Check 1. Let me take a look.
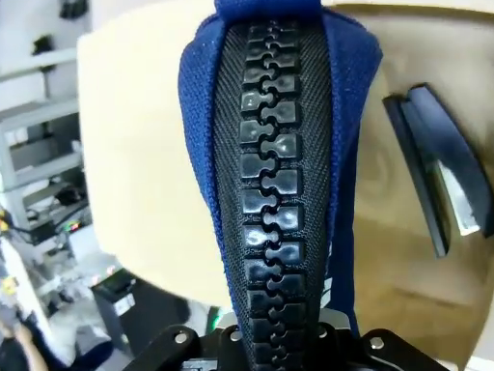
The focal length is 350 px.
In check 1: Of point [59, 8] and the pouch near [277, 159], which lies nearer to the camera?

the pouch near [277, 159]

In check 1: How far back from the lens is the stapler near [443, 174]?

21.2cm

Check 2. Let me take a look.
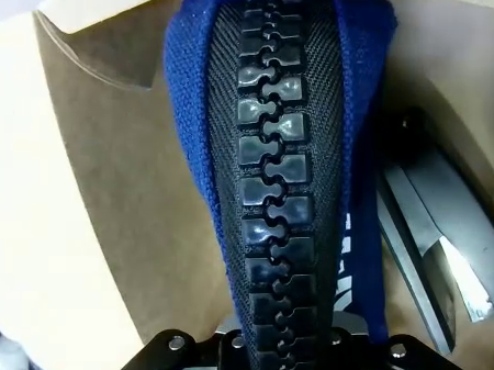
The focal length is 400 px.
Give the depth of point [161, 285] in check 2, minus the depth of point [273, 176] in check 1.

12.3cm

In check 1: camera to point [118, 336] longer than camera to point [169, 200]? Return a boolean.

true

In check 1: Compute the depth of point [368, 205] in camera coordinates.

27.6cm

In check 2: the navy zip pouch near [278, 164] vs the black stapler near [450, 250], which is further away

the black stapler

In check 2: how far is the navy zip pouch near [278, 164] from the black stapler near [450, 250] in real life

12.4cm

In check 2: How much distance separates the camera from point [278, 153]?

7.1cm

